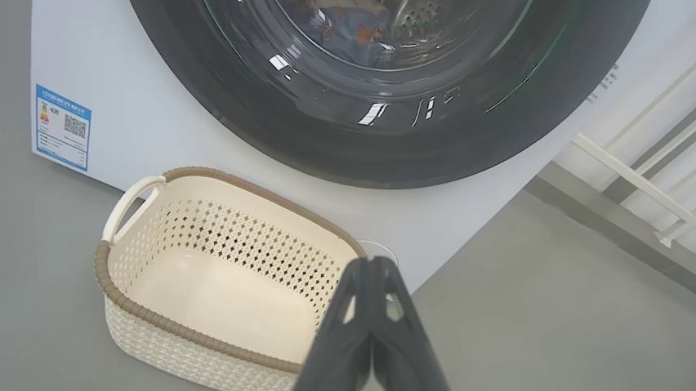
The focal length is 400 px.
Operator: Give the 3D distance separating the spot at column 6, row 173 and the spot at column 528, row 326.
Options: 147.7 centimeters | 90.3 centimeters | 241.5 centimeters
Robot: 90.3 centimeters
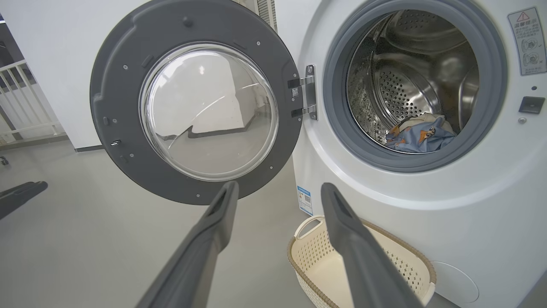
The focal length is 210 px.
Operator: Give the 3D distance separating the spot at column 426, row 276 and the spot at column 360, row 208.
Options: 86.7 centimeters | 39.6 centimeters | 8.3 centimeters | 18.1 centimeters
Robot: 18.1 centimeters
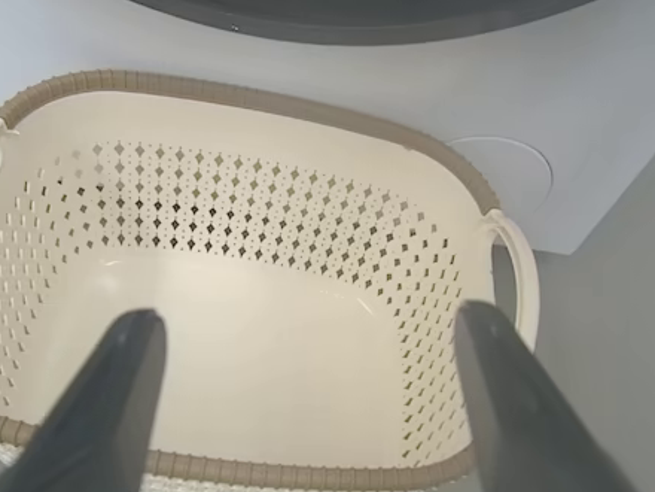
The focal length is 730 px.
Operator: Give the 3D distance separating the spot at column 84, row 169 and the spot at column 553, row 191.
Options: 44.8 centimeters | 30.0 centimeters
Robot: 30.0 centimeters
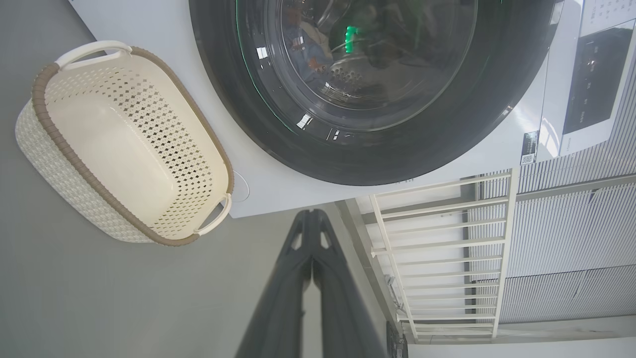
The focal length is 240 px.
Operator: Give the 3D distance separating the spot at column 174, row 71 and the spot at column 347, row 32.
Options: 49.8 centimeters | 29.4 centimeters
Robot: 29.4 centimeters
